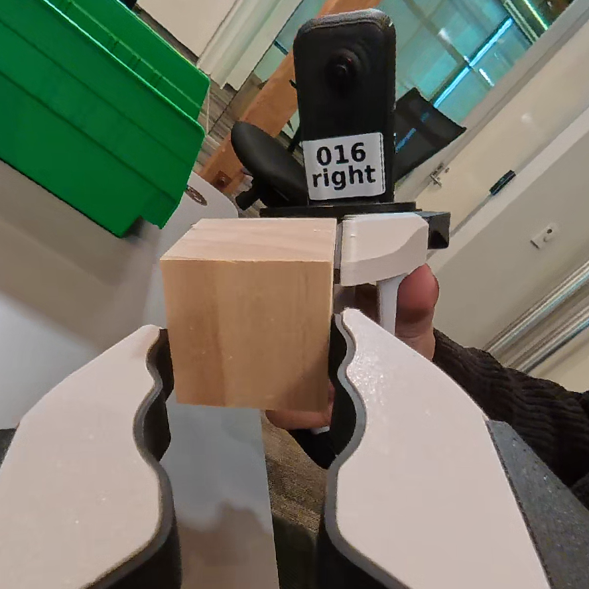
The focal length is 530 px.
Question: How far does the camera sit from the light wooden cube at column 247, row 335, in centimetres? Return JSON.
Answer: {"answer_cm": 12.4}

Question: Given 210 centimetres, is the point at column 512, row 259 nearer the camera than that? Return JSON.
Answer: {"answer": false}

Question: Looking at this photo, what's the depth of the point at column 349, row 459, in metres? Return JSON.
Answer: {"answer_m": 0.082}

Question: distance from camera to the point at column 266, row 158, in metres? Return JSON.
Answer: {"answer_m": 2.103}

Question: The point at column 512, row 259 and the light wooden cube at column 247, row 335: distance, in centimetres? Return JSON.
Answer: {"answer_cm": 328.8}

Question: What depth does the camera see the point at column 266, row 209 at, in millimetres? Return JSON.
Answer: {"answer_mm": 252}

